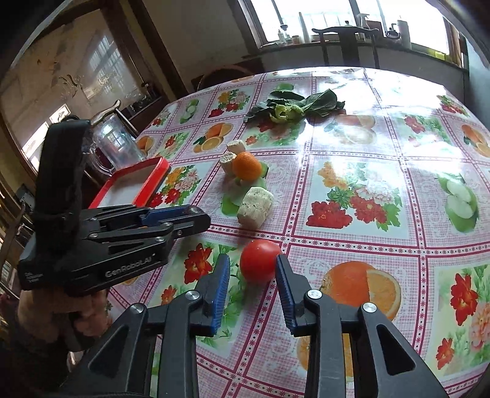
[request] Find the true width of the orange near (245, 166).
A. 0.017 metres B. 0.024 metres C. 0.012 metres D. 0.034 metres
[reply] D.
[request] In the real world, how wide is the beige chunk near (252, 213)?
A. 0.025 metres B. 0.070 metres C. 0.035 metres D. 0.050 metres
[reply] A.
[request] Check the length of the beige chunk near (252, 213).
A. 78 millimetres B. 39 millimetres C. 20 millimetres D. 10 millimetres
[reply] B.
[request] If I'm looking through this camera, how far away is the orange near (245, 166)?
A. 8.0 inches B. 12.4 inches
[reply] A.
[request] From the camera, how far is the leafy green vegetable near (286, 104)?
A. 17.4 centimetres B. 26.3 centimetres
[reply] B.
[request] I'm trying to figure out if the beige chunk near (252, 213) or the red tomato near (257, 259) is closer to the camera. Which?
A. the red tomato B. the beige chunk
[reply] A.
